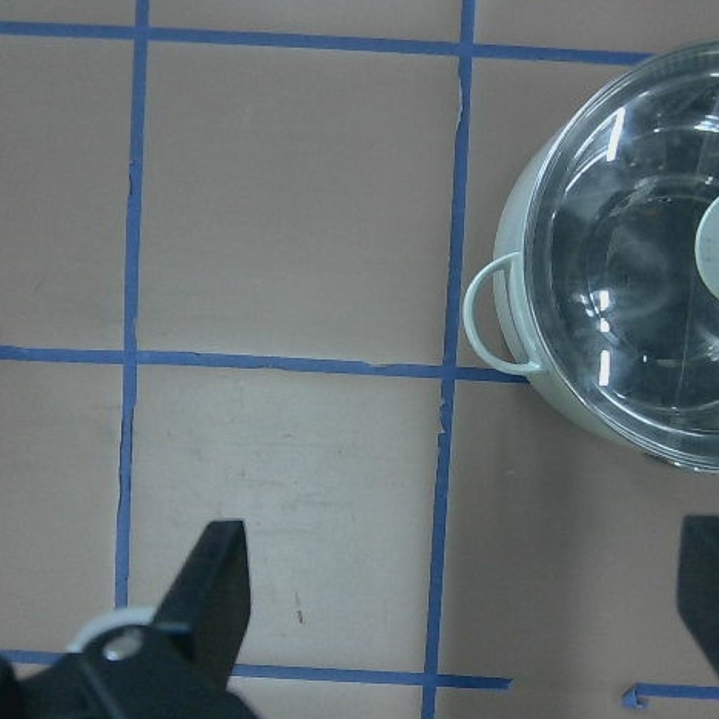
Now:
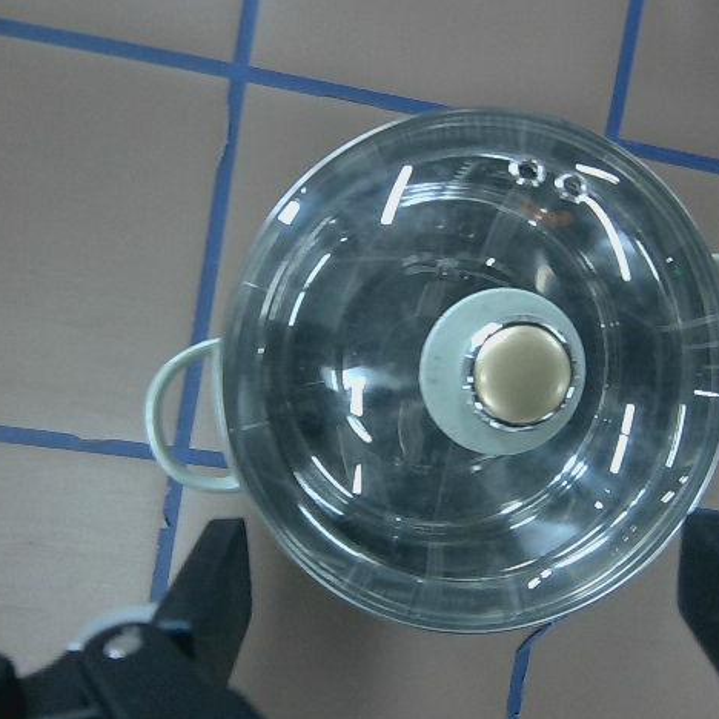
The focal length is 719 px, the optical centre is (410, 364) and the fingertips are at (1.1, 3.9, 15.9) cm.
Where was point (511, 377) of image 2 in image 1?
out of view
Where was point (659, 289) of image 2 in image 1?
out of view
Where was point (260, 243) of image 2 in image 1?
[547, 172]
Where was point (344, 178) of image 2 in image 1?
[607, 108]
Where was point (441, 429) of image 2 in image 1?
[715, 299]
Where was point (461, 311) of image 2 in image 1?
out of view
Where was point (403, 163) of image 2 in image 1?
[652, 91]
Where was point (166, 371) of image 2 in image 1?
[476, 283]
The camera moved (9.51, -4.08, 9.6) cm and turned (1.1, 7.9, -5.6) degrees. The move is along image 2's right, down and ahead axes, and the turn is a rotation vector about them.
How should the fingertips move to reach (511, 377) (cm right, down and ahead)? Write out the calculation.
Same point in image 1: out of view, so can't triangulate
Estimated depth ≈ 26.6 cm
Right of the camera = (x − centre x) × depth / focal length = (511 − 410) × 26.6 / 719 = 3.7 cm
Down from the camera = (y − centre y) × depth / focal length = (377 − 364) × 26.6 / 719 = 0.5 cm
Offset = (right, down, depth) − fingertips = (3.7, 0.5, 26.6) − (1.1, 3.9, 15.9) = (2.6, -3.4, 10.7) cm
Between the fingers? no
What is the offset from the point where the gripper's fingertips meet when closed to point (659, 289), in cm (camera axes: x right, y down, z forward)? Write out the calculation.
Same point in image 1: out of view, so can't triangulate
Estimated depth ≈ 32.8 cm
Right of the camera = (x − centre x) × depth / focal length = (659 − 410) × 32.8 / 719 = 11.4 cm
Down from the camera = (y − centre y) × depth / focal length = (289 − 364) × 32.8 / 719 = -3.4 cm
Offset = (right, down, depth) − fingertips = (11.4, -3.4, 32.8) − (1.1, 3.9, 15.9) = (10.3, -7.3, 16.9) cm
Between the fingers? no
